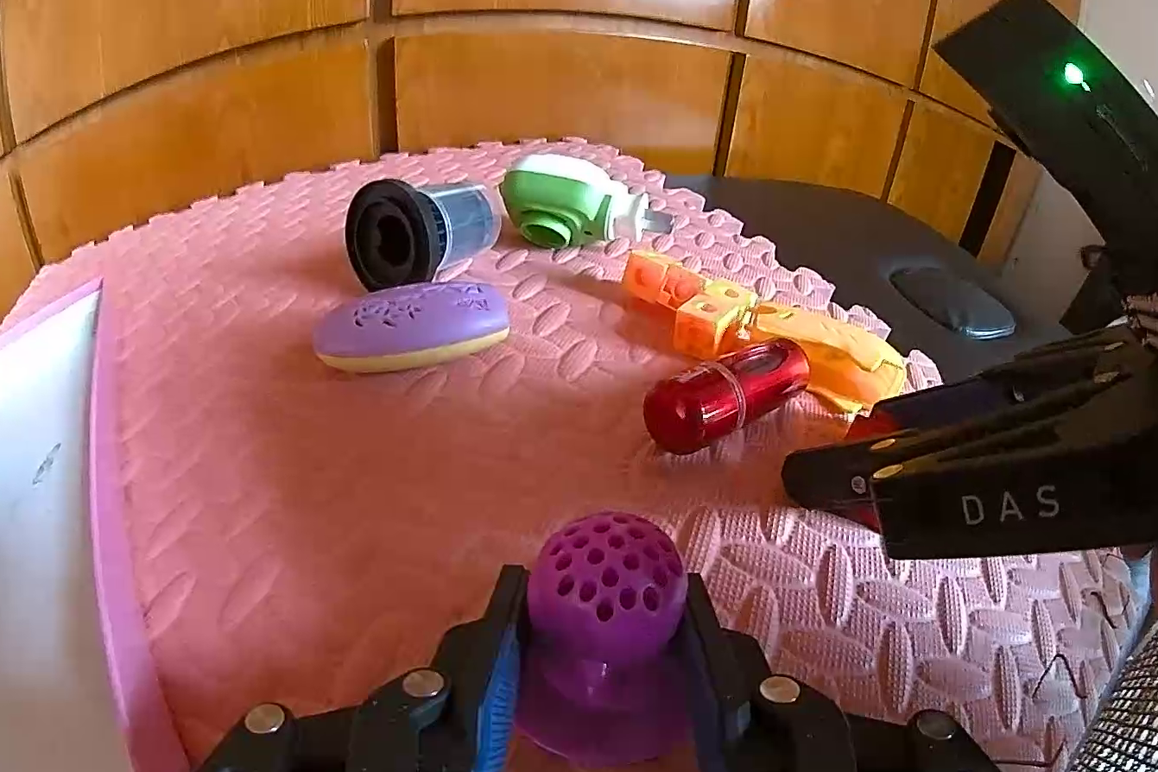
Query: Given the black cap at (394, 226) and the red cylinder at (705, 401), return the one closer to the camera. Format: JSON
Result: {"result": "red cylinder"}
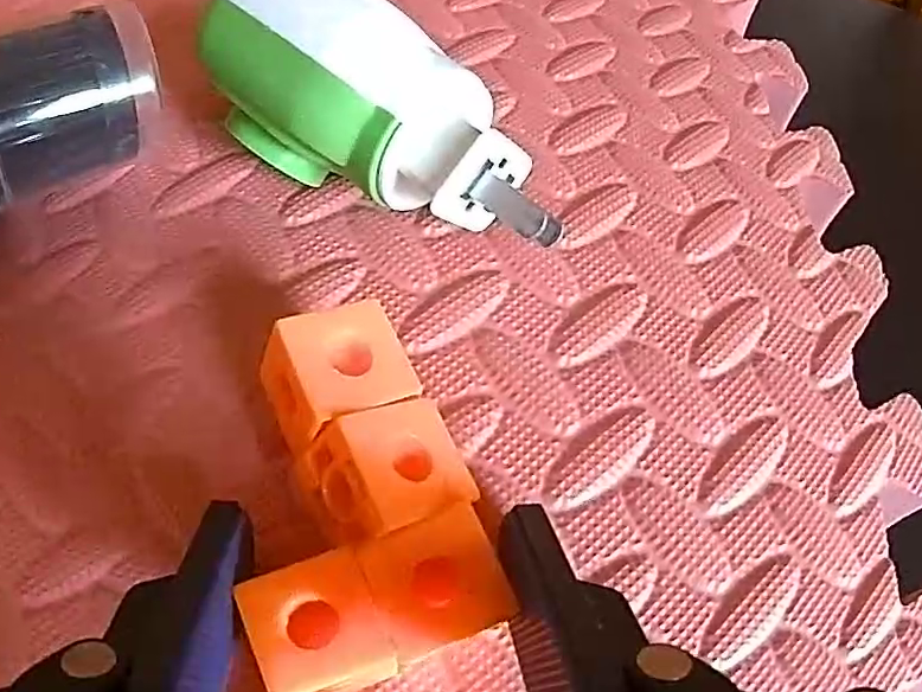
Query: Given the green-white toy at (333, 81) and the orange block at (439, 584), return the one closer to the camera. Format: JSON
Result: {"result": "orange block"}
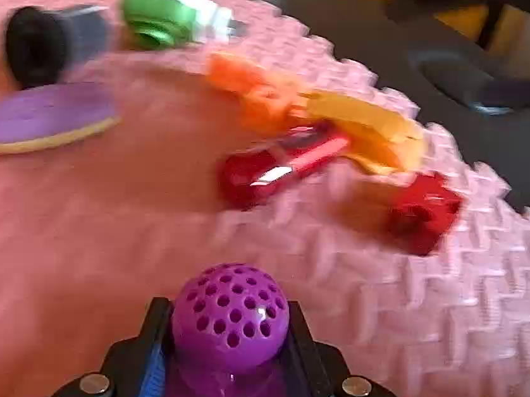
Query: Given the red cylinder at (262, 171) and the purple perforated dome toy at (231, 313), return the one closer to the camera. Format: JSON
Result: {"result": "purple perforated dome toy"}
